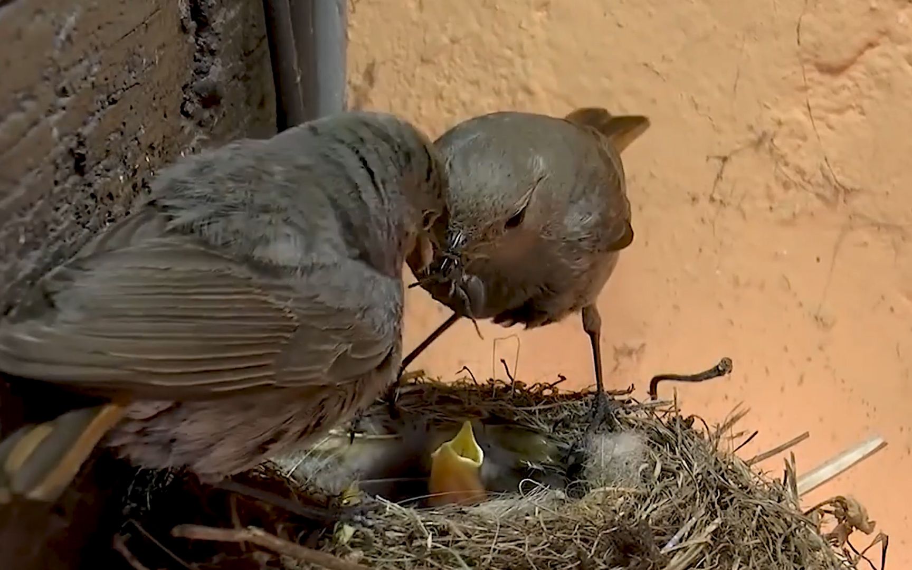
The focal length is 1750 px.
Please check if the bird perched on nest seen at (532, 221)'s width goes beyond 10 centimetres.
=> no
